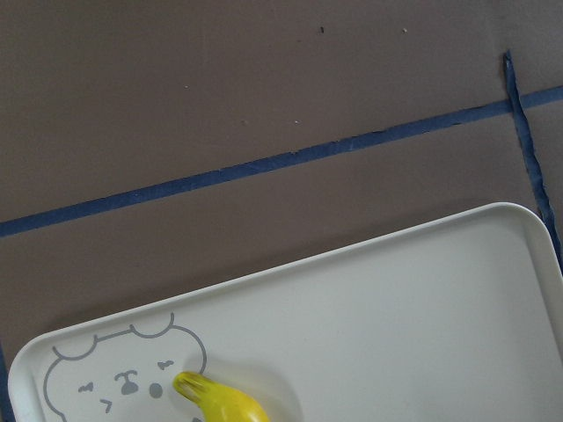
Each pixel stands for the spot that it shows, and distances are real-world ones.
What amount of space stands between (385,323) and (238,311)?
0.104 m

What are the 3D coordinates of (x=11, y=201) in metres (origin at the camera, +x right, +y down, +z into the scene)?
(-0.190, -0.008, 0.288)

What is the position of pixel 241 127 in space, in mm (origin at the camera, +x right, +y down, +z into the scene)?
(-29, -61, 293)

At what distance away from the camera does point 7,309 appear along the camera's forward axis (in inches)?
11.20

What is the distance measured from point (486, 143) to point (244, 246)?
0.623 ft

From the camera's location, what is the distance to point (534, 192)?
11.65 inches

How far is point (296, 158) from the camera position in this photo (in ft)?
0.962

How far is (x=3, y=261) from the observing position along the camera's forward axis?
0.938ft

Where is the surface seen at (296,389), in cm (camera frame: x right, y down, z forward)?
(1.0, 12.3, 28.5)

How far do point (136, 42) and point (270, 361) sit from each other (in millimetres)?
246

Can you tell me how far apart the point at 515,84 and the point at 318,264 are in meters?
0.195

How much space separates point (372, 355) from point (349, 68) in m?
0.206

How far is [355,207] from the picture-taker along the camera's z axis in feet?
0.961

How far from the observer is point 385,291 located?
290 mm

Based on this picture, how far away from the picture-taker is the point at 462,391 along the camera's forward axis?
28.8cm

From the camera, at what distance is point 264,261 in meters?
0.290

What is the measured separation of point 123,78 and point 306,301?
205mm

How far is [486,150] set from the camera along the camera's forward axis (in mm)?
296
